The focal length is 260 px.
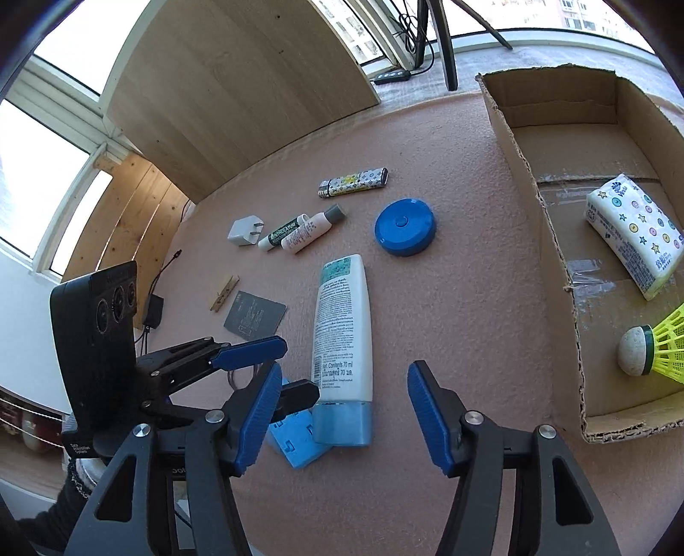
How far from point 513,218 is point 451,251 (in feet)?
0.185

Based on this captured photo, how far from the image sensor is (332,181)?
0.895 ft

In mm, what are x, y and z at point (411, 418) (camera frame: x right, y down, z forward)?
(44, 78, 154)

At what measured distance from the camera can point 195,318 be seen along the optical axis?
1.200ft

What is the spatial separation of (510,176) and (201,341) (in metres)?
0.290

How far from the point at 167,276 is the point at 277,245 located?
16.35 inches

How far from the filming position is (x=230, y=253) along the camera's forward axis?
36.8cm

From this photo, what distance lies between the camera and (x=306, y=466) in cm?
17.9

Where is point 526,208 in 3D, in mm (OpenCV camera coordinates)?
(128, -61, 144)

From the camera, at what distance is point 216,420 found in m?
0.073

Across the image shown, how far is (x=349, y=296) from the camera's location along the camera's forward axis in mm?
188

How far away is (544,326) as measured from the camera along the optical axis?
0.414 feet

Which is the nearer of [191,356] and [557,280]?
[557,280]

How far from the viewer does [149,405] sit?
0.354 feet

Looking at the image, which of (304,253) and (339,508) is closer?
(339,508)

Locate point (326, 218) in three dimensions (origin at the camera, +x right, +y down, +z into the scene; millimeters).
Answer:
(-16, -76, 248)

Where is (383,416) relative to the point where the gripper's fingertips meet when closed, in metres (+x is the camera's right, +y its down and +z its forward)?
(0.026, 0.044, 0.035)

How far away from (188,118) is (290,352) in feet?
1.656

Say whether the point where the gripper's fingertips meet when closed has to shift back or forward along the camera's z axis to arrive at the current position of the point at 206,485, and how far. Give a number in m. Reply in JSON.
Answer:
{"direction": "back", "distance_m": 0.082}

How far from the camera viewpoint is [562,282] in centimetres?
7.9

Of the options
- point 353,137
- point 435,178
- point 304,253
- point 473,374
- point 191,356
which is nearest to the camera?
point 473,374

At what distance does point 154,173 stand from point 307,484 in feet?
2.739

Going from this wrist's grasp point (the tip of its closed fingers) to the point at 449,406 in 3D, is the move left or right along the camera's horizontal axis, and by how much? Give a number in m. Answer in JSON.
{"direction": "right", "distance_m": 0.036}

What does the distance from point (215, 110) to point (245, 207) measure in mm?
212

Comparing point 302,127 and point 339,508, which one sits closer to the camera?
point 339,508

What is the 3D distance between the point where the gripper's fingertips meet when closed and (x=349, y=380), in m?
0.035

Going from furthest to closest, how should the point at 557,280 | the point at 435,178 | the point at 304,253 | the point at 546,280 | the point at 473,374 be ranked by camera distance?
the point at 304,253
the point at 435,178
the point at 473,374
the point at 546,280
the point at 557,280
